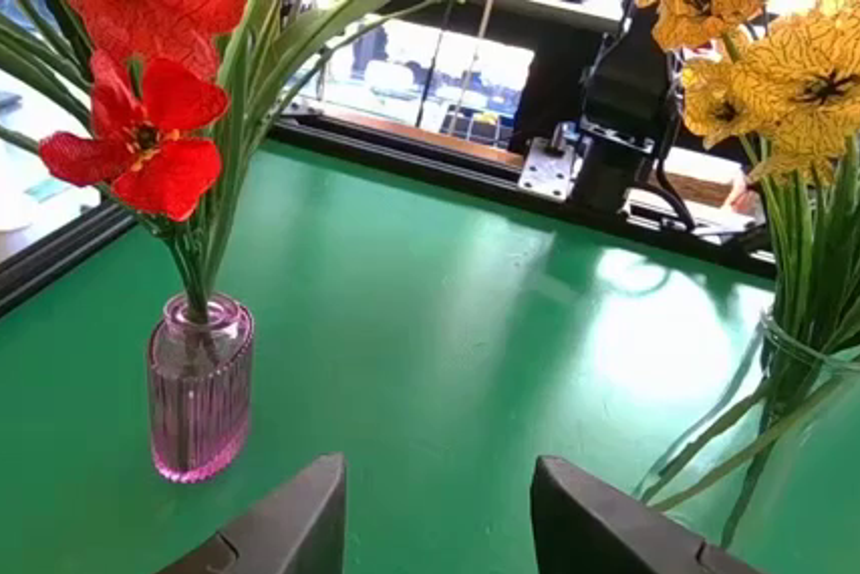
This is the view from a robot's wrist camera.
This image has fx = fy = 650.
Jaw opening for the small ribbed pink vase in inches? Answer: Approx. 1.8 in.
